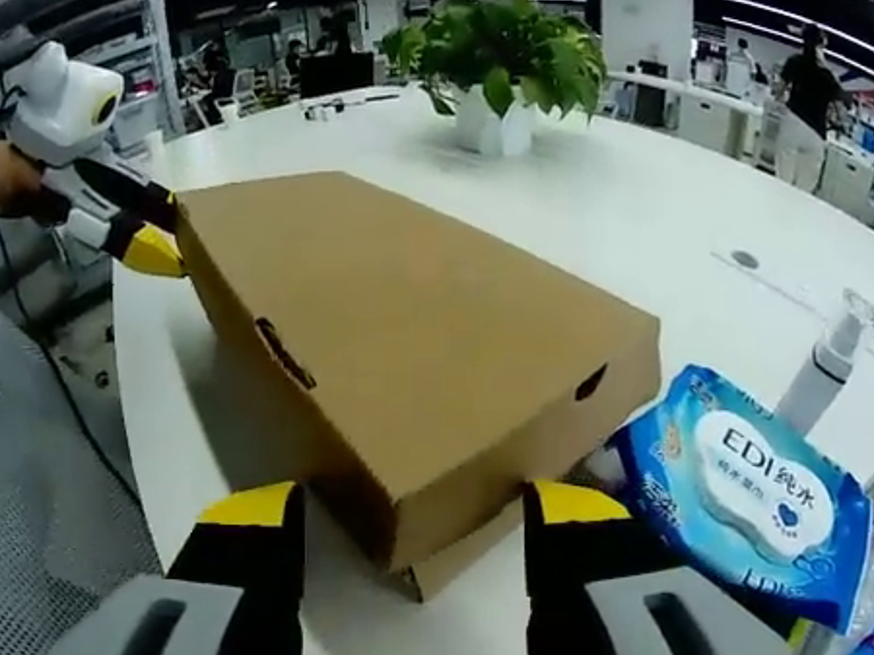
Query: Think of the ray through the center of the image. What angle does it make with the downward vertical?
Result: Roughly 49 deg.
